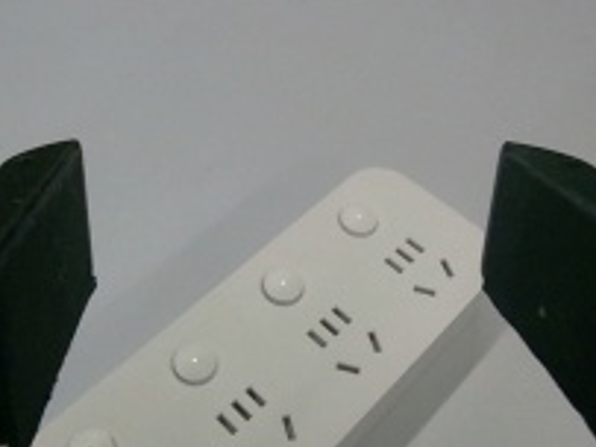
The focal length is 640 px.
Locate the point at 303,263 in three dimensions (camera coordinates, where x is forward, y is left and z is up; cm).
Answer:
(23.8, -0.2, -1.5)

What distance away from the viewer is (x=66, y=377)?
236 millimetres

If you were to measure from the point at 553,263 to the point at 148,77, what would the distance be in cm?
28.4

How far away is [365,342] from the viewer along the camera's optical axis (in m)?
0.22

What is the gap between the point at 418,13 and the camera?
1.266 feet

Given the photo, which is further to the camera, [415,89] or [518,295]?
[415,89]

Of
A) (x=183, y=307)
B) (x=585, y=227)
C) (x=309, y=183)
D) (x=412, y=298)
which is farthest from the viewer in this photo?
(x=309, y=183)

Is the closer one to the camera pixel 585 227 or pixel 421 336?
pixel 585 227

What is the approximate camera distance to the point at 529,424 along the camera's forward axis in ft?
0.79

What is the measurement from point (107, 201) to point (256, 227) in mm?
71

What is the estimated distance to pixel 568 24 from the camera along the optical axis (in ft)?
1.27

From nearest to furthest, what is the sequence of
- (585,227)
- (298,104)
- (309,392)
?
(585,227) < (309,392) < (298,104)

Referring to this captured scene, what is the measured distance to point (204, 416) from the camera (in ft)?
0.67

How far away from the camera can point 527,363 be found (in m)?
0.26

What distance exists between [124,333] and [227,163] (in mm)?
100

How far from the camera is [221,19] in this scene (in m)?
0.37

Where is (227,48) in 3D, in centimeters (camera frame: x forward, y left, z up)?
(35.8, 4.1, 9.9)

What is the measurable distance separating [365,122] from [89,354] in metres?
0.18

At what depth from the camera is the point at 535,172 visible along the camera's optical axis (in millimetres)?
99

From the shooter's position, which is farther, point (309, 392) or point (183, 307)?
point (183, 307)

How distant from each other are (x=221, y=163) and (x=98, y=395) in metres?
0.14

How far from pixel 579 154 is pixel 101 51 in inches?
10.17

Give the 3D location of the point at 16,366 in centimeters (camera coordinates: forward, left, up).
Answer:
(7.5, 3.5, -1.7)
